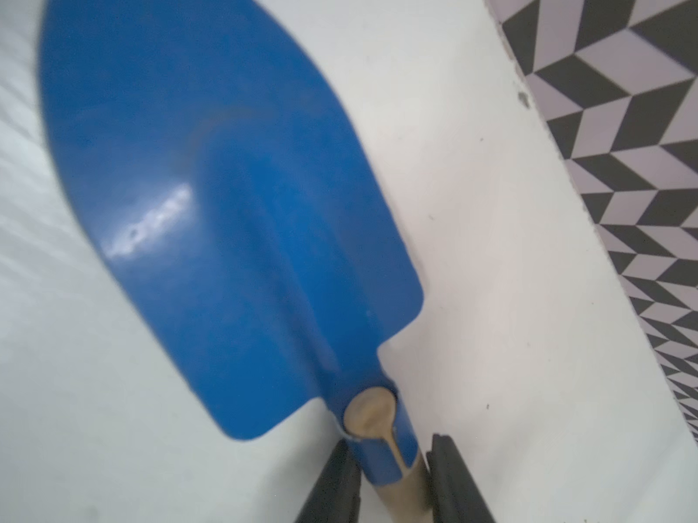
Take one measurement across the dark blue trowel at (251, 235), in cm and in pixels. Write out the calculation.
True size ≈ 6.6 cm
Opposite edges: (125, 293), (375, 179)
Size in pixels = √((375 - 125)² + (293 - 179)²) = 275 px
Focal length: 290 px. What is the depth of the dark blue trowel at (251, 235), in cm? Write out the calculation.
Depth = focal length · true size / size in pixels = 290 · 6.6 / 275 = 7.0 cm
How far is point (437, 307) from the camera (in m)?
0.110
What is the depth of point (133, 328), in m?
0.068
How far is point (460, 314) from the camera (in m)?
0.116
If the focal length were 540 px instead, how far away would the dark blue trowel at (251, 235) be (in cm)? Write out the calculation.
Depth = focal length · true size / size in pixels = 540 · 6.6 / 275 = 13.0 cm
